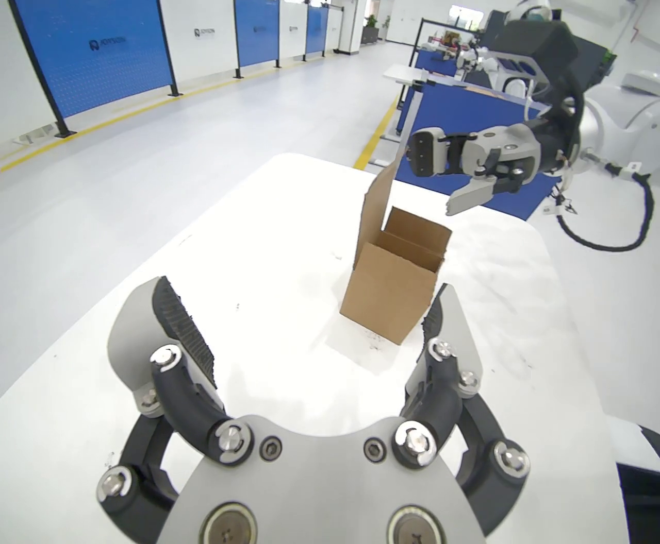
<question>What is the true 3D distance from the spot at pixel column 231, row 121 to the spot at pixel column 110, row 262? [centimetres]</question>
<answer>about 209 centimetres</answer>
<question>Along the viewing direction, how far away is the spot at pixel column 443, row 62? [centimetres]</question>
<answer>about 207 centimetres</answer>
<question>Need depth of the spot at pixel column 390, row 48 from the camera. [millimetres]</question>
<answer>about 5233 millimetres</answer>
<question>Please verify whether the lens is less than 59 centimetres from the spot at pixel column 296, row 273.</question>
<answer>yep</answer>
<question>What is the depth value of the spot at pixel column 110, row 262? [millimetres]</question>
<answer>about 1145 millimetres</answer>
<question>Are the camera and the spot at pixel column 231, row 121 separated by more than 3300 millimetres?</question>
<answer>nope</answer>
